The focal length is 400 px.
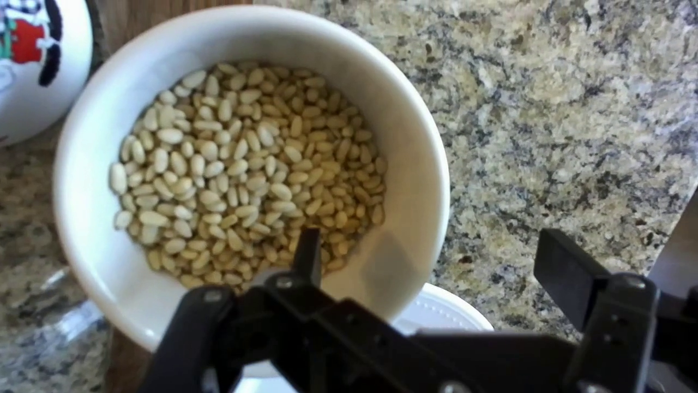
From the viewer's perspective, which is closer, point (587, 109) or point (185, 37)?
point (185, 37)

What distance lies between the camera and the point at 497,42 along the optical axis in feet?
0.639

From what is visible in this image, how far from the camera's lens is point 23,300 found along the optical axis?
7.62 inches

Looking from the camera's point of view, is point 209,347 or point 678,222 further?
point 678,222

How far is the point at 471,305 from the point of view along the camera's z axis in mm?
231

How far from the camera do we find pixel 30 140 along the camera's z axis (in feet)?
0.577

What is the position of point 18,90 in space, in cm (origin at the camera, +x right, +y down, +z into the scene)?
(-11.0, -3.5, 13.2)

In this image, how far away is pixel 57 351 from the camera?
0.203 metres

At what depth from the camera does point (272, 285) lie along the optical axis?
4.45 inches

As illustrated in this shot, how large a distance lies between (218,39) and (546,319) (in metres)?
0.233

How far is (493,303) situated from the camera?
234 millimetres

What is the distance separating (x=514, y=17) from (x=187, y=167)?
165 mm

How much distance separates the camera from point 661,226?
237mm

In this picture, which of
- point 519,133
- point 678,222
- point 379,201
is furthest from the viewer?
point 678,222

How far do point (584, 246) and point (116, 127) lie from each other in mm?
241

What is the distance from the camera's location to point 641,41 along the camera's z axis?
20.5 centimetres

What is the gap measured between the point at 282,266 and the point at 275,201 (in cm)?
3.0

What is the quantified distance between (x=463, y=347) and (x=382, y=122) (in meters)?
0.097

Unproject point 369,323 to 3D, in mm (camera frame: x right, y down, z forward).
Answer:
(4, 29, 90)

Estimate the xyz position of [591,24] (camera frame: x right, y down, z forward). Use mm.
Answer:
(119, -86, 199)

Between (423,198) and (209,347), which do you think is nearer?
(209,347)

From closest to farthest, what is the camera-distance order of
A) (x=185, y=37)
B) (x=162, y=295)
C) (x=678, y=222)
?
(x=185, y=37)
(x=162, y=295)
(x=678, y=222)

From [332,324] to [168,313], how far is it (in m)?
0.091
